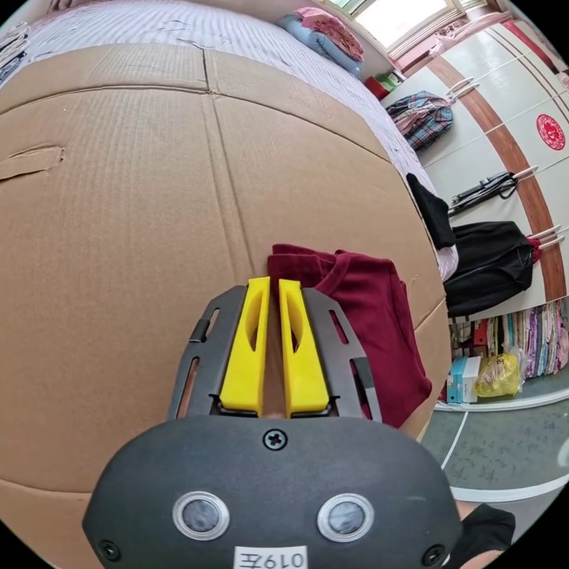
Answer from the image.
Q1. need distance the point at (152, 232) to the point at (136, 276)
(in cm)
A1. 5.7 cm

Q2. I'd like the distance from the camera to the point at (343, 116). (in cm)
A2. 66.6 cm

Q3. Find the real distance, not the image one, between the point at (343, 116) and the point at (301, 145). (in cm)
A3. 49.0 cm

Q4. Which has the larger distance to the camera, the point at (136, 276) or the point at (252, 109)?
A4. the point at (252, 109)

